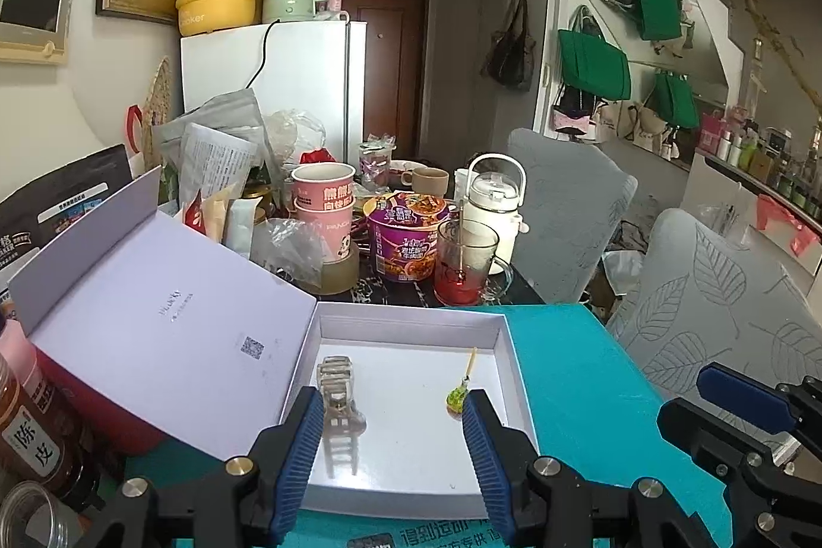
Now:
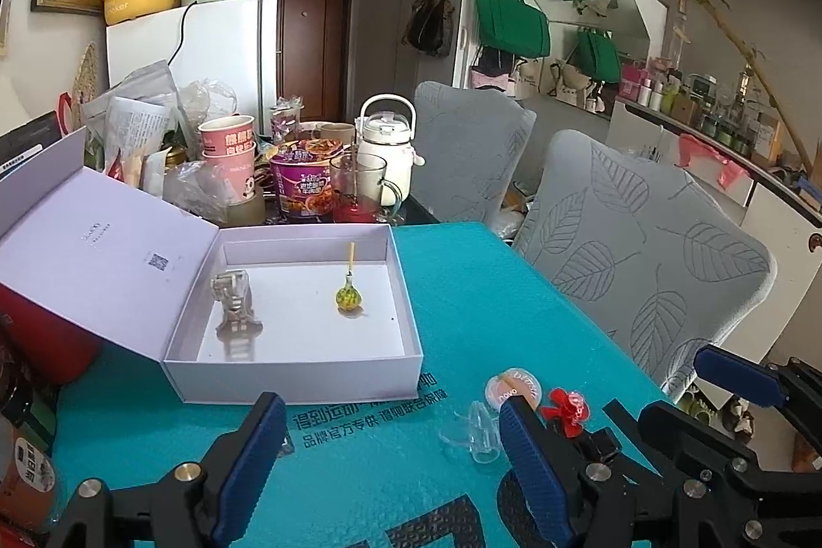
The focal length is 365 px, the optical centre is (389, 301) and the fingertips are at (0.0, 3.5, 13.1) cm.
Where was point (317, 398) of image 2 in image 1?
[428, 515]
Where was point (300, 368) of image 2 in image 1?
[409, 479]
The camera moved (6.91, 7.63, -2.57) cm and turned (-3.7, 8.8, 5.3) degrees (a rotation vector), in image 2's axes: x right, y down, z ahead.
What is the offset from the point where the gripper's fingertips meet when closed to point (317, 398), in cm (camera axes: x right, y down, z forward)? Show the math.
In image 1: (428, 515)
Lens distortion: too large to triangulate
Depth by eye: about 30.8 cm
Right of the camera: about -6.3 cm
Down from the camera: about 8.5 cm
Offset = (right, down, depth) - fingertips = (-6.3, 8.5, 30.8) - (0.0, 3.5, 13.1) = (-6.3, 5.0, 17.7) cm
Between the fingers? no
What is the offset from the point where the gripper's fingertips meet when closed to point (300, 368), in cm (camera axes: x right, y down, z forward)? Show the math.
In image 1: (409, 479)
Lens distortion: too large to triangulate
Depth by eye: about 28.1 cm
Right of the camera: about -7.0 cm
Down from the camera: about 5.3 cm
Offset = (right, down, depth) - fingertips = (-7.0, 5.3, 28.1) - (0.0, 3.5, 13.1) = (-7.0, 1.8, 15.0) cm
Between the fingers? no
